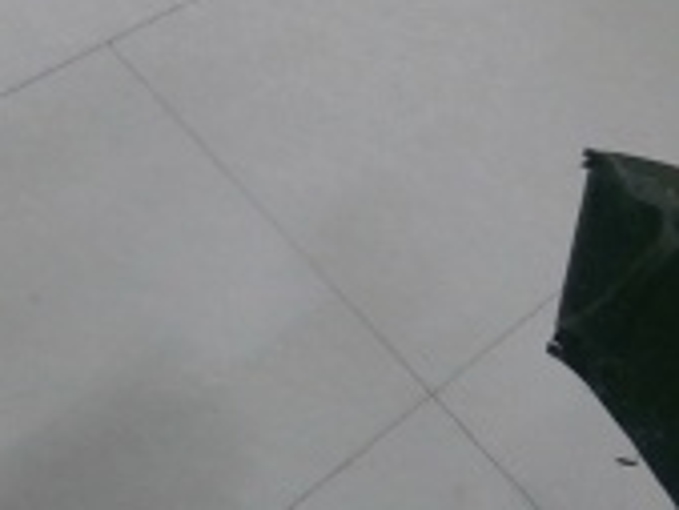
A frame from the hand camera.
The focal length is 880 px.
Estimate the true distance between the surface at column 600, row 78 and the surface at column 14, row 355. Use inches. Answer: 5.2 inches
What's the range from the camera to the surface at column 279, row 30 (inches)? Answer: 7.2 inches
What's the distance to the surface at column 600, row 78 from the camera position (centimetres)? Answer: 19.3 centimetres
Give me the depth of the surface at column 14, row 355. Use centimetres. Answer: 13.3 centimetres
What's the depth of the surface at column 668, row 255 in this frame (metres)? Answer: 0.092 metres
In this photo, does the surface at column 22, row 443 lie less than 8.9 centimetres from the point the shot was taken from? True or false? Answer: false
